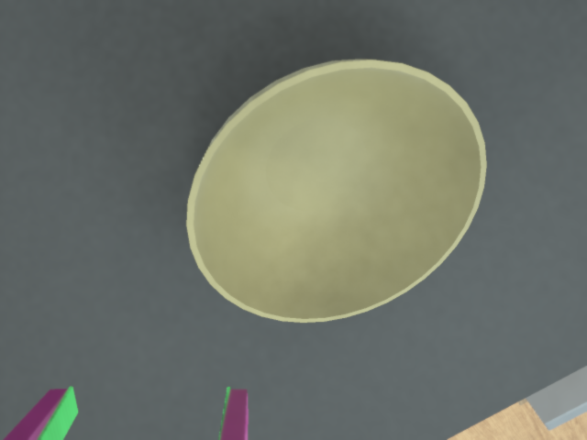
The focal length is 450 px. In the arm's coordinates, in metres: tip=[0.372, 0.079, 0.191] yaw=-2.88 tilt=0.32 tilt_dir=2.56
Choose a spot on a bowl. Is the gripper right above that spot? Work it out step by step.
Bowl: at (336, 190)
Spot straight below the gripper: (157, 166)
Offset right in the image ≈ 0.100 m
Offset up in the image ≈ -0.025 m
Image right, in the arm's axes = (cos(yaw), sin(yaw)) = (cos(-2.88), sin(-2.88)) = (-0.966, -0.259)
Image up, in the arm's axes = (-sin(yaw), cos(yaw)) = (0.259, -0.966)
Move = offset right * image right + offset up * image up = 0.100 * (-0.966, -0.259) + (-0.025) * (0.259, -0.966) = (-0.103, -0.002) m
Target = tip + move = (0.372, 0.079) + (-0.103, -0.002) = (0.269, 0.077) m
Distance to move = sqrt((-0.103)^2 + (-0.002)^2) = 0.103 m
Lined up (within 0.02 m)? 0.103 >= 0.02, so no
